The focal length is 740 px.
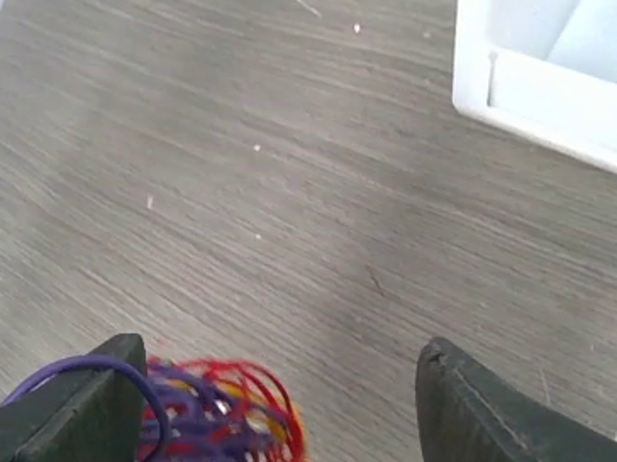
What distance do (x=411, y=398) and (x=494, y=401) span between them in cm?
18.8

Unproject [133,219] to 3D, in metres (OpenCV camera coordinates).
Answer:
(-0.094, -0.006, 0.391)

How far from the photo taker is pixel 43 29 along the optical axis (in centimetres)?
47.9

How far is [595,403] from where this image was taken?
0.828 ft

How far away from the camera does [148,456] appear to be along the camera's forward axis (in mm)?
156

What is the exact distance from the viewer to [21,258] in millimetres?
431

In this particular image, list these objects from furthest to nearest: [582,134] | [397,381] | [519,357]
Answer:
1. [397,381]
2. [519,357]
3. [582,134]

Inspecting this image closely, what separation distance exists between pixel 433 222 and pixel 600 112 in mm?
84

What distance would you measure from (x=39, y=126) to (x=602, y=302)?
0.346 metres

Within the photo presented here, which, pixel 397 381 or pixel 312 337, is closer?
pixel 397 381

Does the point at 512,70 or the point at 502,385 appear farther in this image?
the point at 512,70

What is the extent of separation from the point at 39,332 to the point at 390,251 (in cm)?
21.6

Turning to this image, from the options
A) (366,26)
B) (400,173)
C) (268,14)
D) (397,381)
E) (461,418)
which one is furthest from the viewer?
(268,14)

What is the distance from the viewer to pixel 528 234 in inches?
11.05

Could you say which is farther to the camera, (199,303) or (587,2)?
(199,303)

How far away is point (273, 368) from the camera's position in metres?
0.322

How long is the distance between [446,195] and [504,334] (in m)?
0.062

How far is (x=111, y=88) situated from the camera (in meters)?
0.428

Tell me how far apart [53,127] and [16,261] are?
84 millimetres

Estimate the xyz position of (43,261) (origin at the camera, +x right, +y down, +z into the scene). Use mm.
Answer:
(-154, 18, 420)

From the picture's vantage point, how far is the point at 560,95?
0.246 metres

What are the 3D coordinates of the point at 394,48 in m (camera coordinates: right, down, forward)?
(0.038, -0.082, 0.334)

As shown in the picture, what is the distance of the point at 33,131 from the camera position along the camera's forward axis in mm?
457
